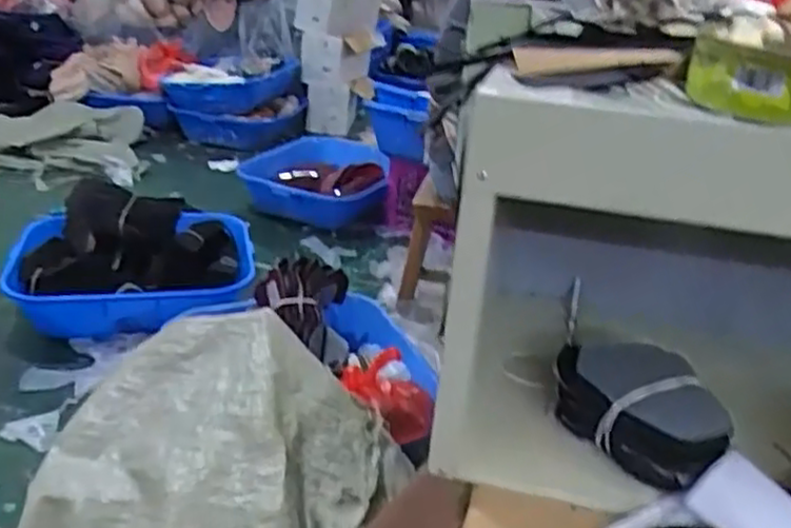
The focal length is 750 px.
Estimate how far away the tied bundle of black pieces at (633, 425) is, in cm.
55.1
